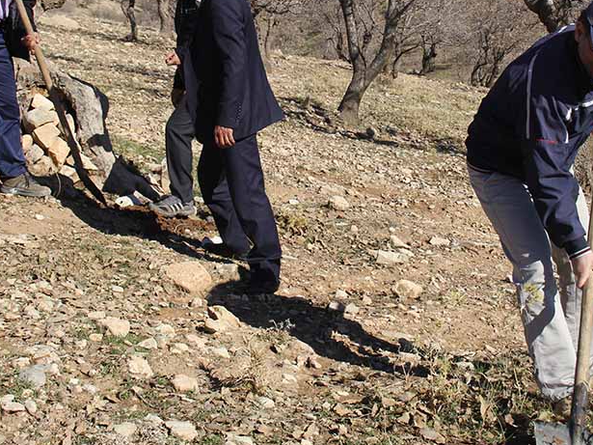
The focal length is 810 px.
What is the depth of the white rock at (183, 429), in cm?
296.9
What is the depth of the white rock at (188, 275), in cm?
444.9
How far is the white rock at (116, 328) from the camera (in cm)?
372.3
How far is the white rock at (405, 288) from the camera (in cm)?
488.7
